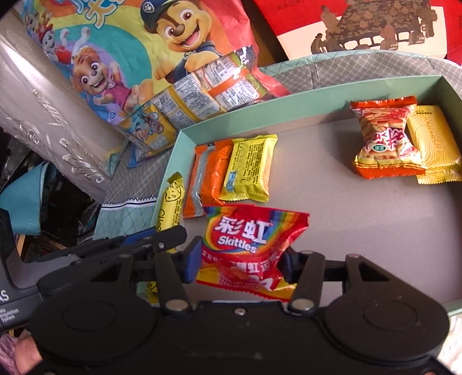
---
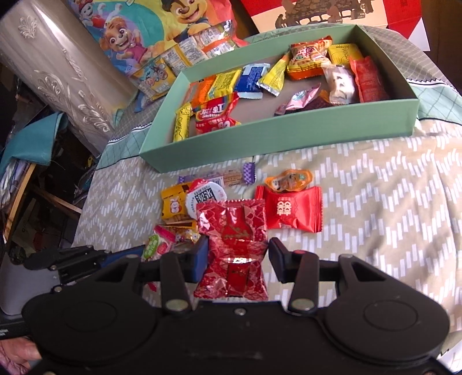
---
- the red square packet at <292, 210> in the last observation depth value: 0.21 m
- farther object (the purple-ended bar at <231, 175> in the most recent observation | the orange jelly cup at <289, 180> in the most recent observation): the purple-ended bar
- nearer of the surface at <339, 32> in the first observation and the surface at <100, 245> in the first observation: the surface at <100, 245> in the first observation
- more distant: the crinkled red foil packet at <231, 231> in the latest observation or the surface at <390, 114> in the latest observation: the surface at <390, 114> in the latest observation
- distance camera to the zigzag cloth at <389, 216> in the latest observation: 0.17 m
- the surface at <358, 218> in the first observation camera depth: 0.19 m
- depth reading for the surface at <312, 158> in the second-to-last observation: 0.24 m
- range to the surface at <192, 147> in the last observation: 0.27 m
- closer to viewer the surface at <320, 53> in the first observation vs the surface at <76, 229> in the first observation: the surface at <320, 53> in the first observation
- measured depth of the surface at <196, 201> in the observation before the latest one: 0.27 m
